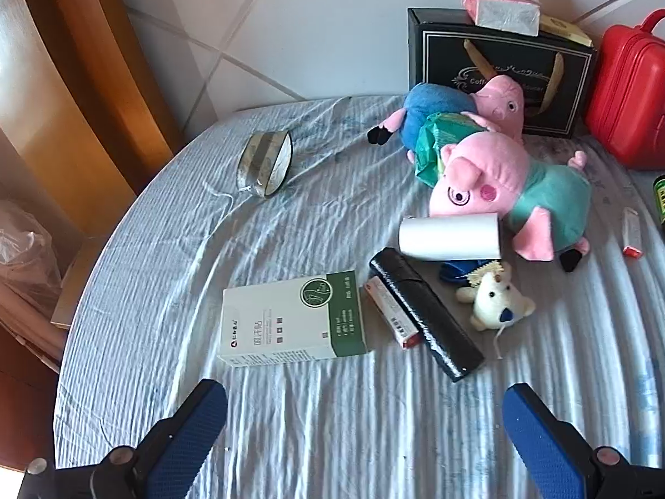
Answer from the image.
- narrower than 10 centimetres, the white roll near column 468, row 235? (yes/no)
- Yes
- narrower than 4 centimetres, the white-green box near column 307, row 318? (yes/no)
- No
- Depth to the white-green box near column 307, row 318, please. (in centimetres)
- The white-green box near column 307, row 318 sits about 31.2 centimetres away.
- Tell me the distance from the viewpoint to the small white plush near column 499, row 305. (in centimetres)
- I'd say 29.9 centimetres.
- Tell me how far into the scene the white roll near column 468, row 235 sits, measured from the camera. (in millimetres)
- It's 310 millimetres away.
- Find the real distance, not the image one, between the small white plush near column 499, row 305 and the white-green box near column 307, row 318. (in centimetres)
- About 17.8 centimetres.
